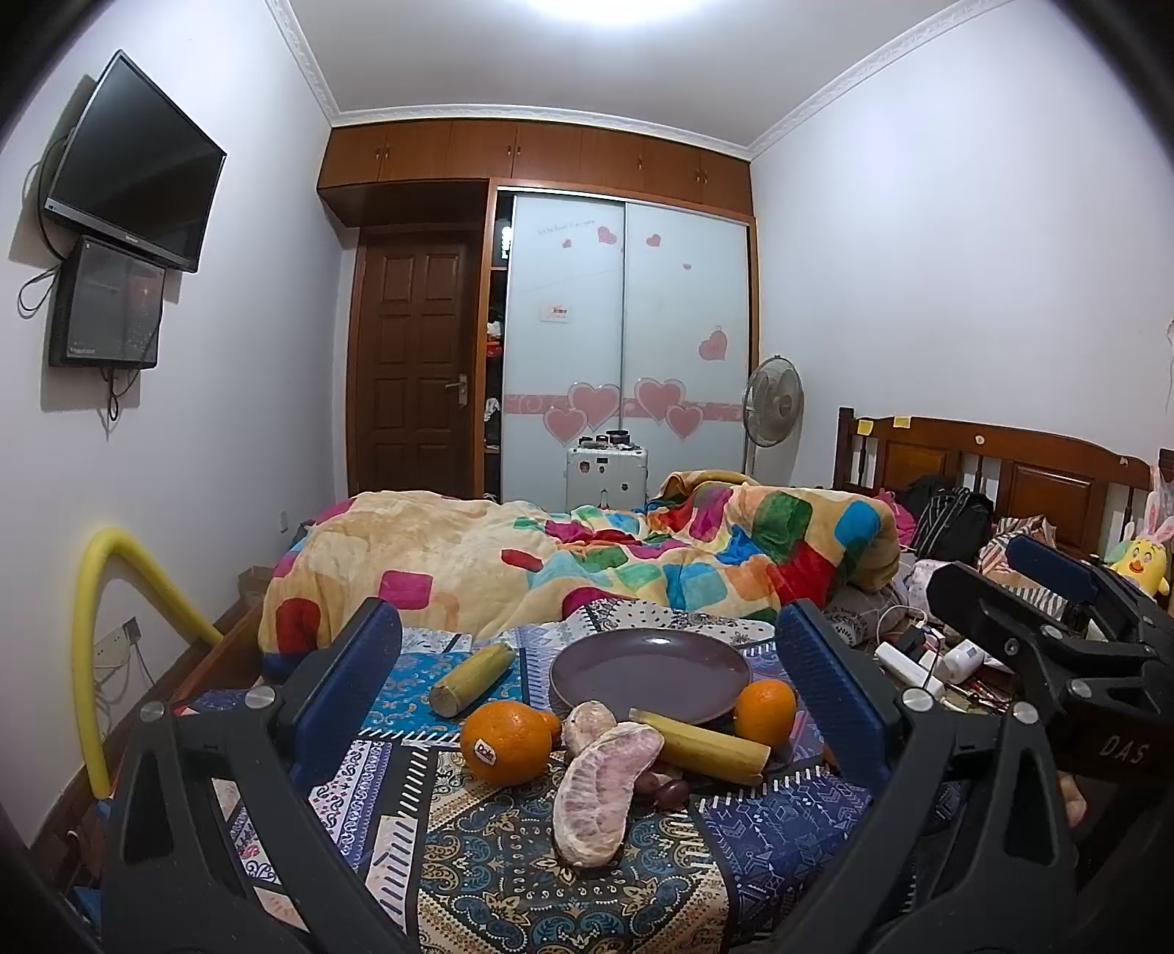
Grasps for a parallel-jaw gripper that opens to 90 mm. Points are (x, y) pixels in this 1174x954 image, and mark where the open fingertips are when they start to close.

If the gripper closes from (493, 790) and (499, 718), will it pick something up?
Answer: Yes

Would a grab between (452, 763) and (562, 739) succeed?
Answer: Yes

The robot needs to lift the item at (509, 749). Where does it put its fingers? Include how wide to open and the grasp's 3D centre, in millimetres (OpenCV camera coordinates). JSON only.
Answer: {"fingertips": [[448, 745], [566, 751]], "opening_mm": 89, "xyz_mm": [-60, 203, 282]}

